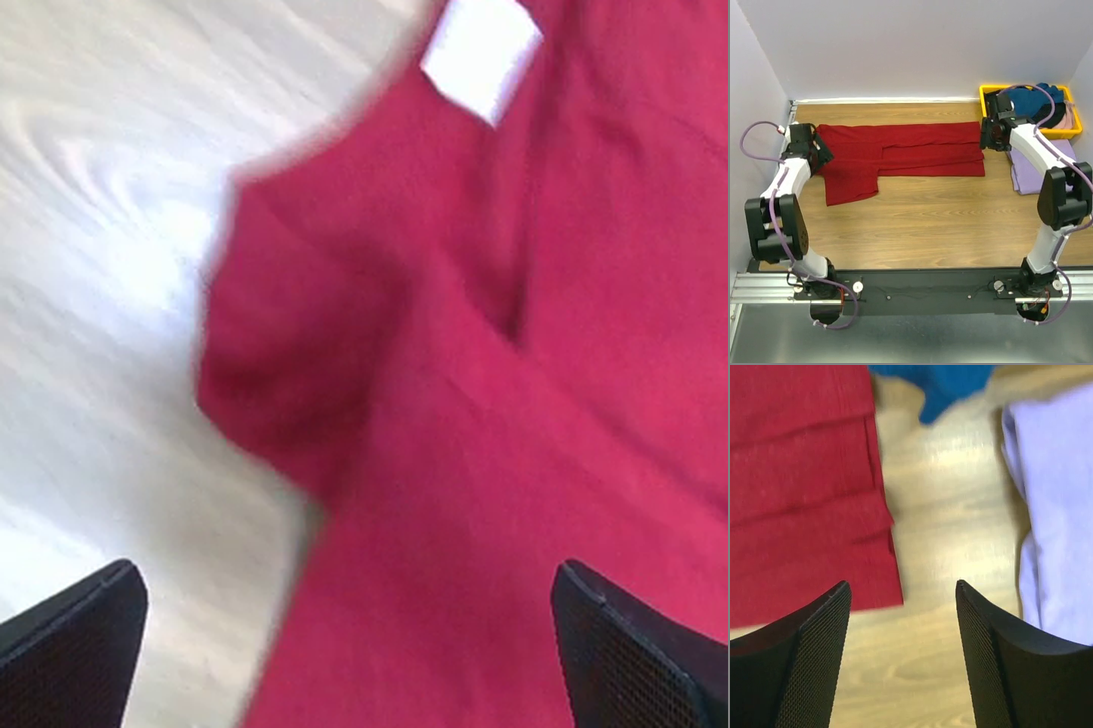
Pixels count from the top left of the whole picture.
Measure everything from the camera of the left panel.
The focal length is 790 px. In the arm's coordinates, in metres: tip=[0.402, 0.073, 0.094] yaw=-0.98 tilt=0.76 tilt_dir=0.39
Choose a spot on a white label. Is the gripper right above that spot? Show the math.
White label: pixel (478, 47)
Going straight down, the gripper lands at: (305, 510)
Error right in the image ≈ 0.045 m
Error up in the image ≈ 0.121 m
Image right, in the arm's axes = (cos(yaw), sin(yaw)) = (cos(-0.98), sin(-0.98)) = (0.557, -0.830)
Image up, in the arm's axes = (-sin(yaw), cos(yaw)) = (0.830, 0.557)
Move = error right · image right + error up · image up = 0.045 · (0.557, -0.830) + 0.121 · (0.830, 0.557) = (0.125, 0.030) m
Goal = tip + move = (0.402, 0.073) + (0.125, 0.030) = (0.527, 0.103) m
Length of the move = √(0.125² + 0.030²) = 0.129 m
Lined up (within 0.02 m)? 0.129 ≥ 0.02, so no
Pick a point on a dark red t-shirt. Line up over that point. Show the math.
Dark red t-shirt: pixel (696, 332)
Going straight down, the gripper lands at: (305, 510)
Error right in the image ≈ 0.114 m
Error up in the image ≈ 0.050 m
Image right, in the arm's axes = (cos(yaw), sin(yaw)) = (cos(-0.98), sin(-0.98)) = (0.557, -0.830)
Image up, in the arm's axes = (-sin(yaw), cos(yaw)) = (0.830, 0.557)
Move = error right · image right + error up · image up = 0.114 · (0.557, -0.830) + 0.050 · (0.830, 0.557) = (0.105, -0.067) m
Goal = tip + move = (0.402, 0.073) + (0.105, -0.067) = (0.507, 0.006) m
Length of the move = √(0.105² + (-0.067)²) = 0.125 m
Lined up before moving (within 0.02 m)? 0.125 ≥ 0.02, so no
